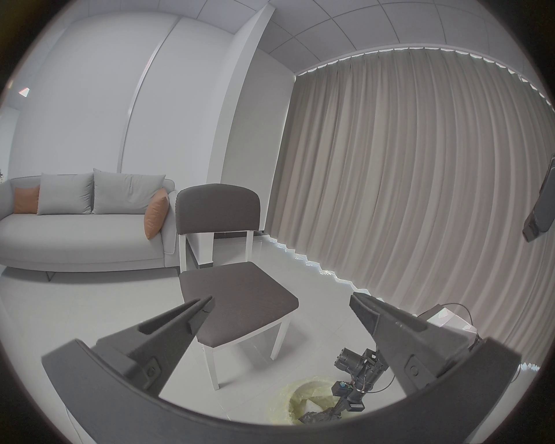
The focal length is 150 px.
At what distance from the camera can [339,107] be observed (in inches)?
60.46

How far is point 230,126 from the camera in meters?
1.026

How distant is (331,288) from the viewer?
4.617 ft

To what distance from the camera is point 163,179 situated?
4.007 ft

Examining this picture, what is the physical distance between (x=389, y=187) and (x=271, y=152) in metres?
1.708

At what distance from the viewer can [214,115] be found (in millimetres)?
1008

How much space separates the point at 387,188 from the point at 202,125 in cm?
187.4

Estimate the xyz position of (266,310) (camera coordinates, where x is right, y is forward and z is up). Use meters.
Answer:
(-0.039, 0.456, -0.291)

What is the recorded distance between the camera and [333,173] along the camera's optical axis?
1.627 meters

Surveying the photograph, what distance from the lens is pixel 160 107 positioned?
41.72 inches

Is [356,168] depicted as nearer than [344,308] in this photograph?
No

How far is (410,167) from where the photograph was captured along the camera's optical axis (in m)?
1.041

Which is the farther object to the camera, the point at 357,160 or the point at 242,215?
the point at 357,160

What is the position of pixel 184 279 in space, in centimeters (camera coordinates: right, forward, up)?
(-37.0, 51.3, -22.3)

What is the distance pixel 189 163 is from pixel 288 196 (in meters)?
1.350

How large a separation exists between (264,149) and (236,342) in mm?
2254

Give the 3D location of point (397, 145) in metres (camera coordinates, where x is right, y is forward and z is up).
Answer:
(1.137, 1.095, 0.735)

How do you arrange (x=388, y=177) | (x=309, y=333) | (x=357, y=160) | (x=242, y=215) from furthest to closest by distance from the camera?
(x=357, y=160), (x=388, y=177), (x=309, y=333), (x=242, y=215)

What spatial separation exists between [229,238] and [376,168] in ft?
6.695

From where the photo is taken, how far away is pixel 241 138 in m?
1.810

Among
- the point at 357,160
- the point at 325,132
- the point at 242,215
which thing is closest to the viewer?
the point at 242,215

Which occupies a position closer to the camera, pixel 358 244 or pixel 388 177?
pixel 388 177

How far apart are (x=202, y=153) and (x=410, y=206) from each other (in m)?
1.870
